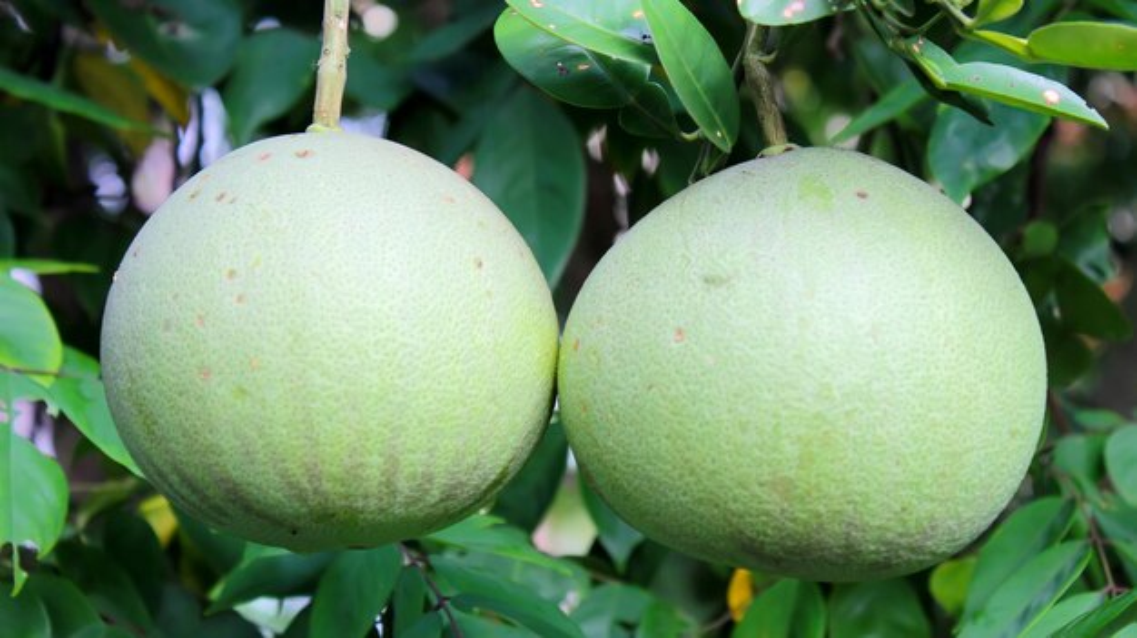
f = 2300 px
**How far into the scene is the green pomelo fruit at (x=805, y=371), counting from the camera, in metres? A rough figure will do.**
0.67

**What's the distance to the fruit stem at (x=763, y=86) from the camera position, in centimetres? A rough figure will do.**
75

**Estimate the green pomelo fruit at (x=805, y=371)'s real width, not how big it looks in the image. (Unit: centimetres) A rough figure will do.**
14

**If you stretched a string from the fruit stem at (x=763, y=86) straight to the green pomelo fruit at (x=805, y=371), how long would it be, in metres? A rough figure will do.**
0.13

